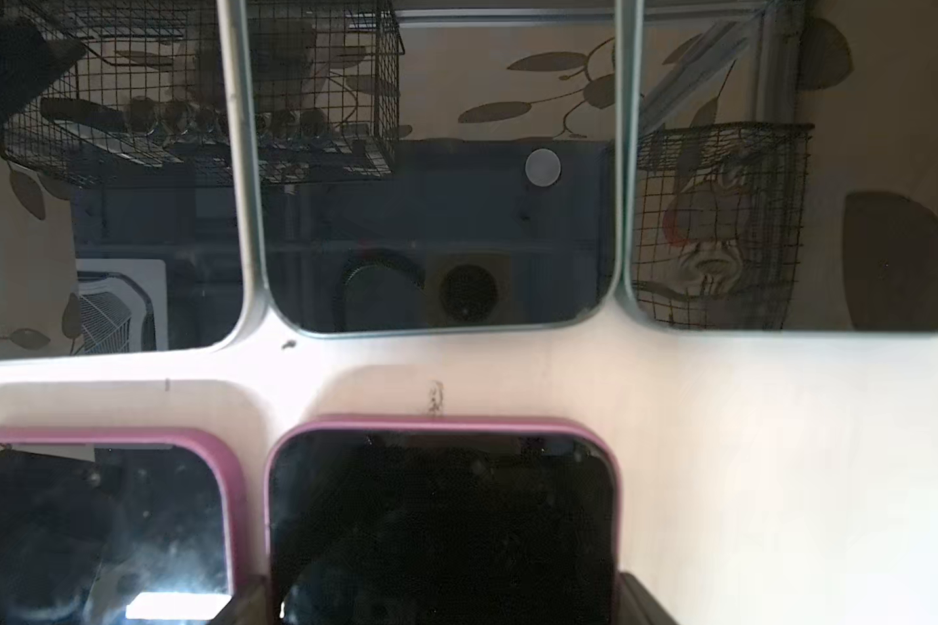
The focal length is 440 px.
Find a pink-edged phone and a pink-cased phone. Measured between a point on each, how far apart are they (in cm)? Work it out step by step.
Pink-edged phone: at (441, 526), depth ≈ 8.8 cm
Pink-cased phone: at (502, 425), depth ≈ 8.7 cm
Gap across the image ≈ 2.2 cm
Depth gap = 8.8 - 8.7 = 0.1 cm
Straight-line distance = √(gap across the image² + depth gap²) = √(2.2² + 0.1²) = 2.2 cm
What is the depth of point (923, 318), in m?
0.086
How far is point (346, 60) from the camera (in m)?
0.085
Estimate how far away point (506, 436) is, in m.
0.086
